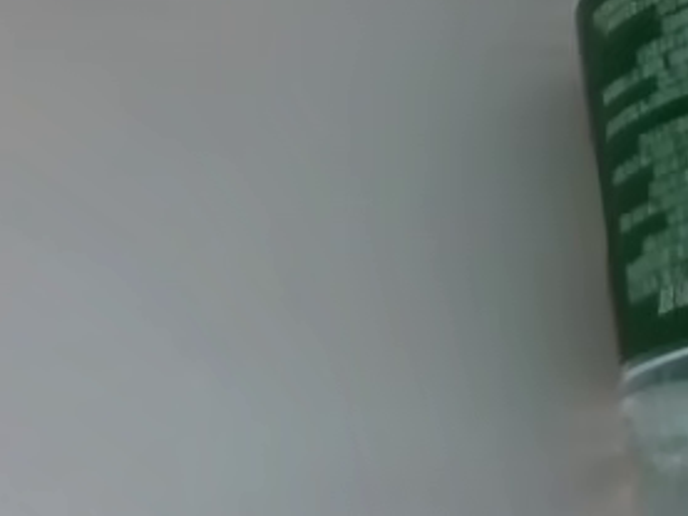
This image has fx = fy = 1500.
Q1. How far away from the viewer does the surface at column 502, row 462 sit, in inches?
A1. 8.7

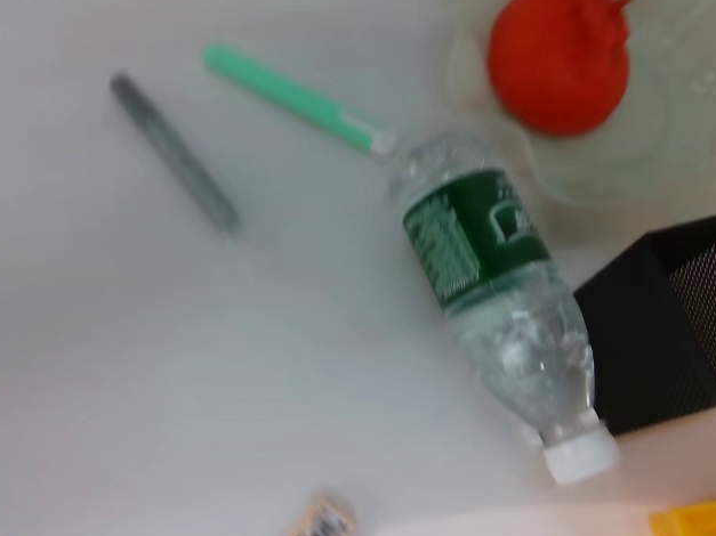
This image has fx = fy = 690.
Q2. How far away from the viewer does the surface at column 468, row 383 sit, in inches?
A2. 14.0

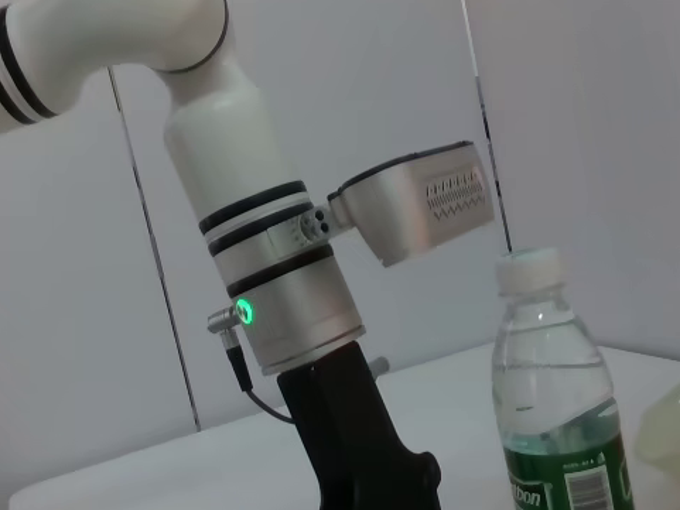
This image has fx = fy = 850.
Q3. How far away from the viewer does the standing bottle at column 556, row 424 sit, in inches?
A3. 16.6

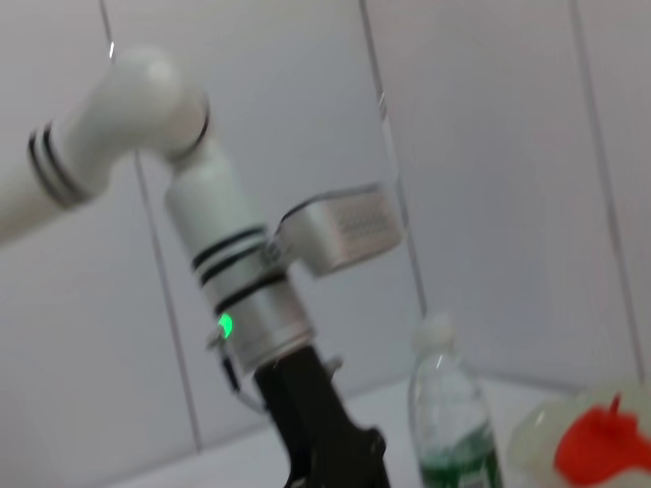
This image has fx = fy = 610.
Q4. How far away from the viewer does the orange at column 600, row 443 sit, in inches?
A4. 18.7

